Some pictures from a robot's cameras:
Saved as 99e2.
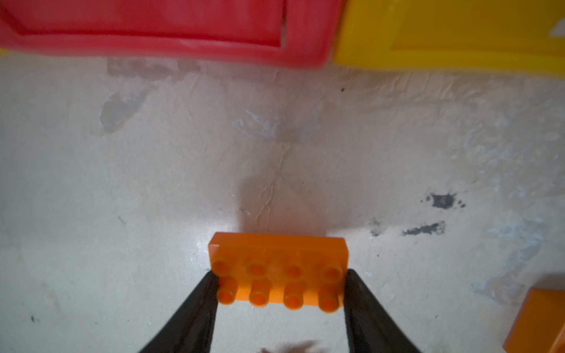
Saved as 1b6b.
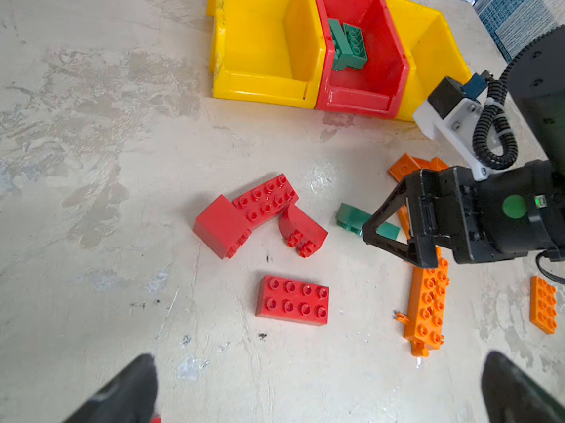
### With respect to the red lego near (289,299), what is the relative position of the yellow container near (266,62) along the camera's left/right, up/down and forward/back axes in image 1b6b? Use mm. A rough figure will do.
left 42 mm / up 244 mm / forward 140 mm

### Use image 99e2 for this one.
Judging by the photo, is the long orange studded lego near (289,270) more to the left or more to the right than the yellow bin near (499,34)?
left

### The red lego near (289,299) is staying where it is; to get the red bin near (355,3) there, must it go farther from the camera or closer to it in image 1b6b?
closer

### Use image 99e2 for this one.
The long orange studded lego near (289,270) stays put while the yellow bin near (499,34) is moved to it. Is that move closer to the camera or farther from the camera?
farther

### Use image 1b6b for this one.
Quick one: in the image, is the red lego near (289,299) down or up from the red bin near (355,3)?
down

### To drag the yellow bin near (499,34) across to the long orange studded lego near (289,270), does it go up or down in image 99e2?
down

